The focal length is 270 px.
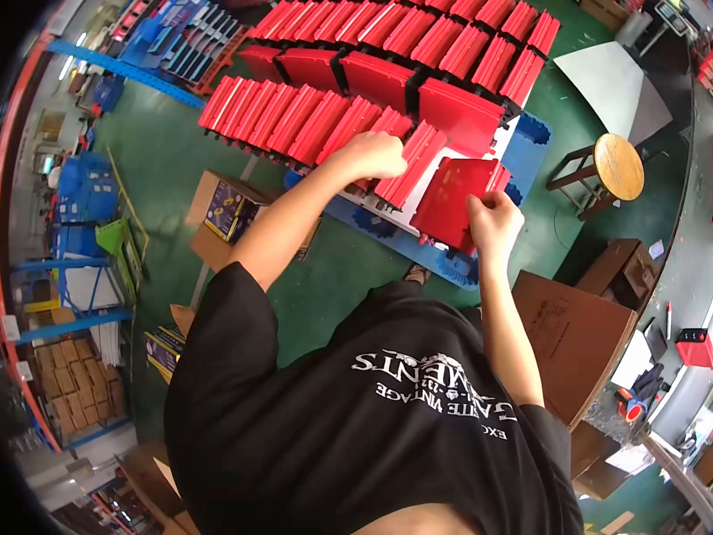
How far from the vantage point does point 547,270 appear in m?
1.26

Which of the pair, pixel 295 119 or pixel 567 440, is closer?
pixel 567 440

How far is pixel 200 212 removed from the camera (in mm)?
1259

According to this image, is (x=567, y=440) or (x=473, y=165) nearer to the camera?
(x=567, y=440)

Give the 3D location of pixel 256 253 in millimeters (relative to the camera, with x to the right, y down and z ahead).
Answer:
(-142, -19, 369)

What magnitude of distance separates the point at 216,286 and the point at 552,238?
156.6cm

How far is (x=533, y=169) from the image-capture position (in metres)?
1.12

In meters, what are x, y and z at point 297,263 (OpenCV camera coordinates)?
(-0.362, -0.023, 1.656)

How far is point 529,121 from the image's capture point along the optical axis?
108.3cm

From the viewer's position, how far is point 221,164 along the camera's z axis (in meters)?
1.85

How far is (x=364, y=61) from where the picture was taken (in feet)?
1.59

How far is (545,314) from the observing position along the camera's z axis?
949 millimetres

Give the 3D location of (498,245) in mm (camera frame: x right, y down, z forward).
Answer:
(197, -31, 345)

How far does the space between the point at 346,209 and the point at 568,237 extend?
127.2 centimetres

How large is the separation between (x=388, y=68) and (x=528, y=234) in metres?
1.22

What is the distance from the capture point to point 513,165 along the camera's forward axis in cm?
115.3

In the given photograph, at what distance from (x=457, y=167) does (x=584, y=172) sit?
101.9 centimetres

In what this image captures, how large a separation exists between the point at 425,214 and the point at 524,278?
3.559 feet

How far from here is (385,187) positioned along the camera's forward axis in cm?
47.0

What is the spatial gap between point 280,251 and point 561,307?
1.06 m
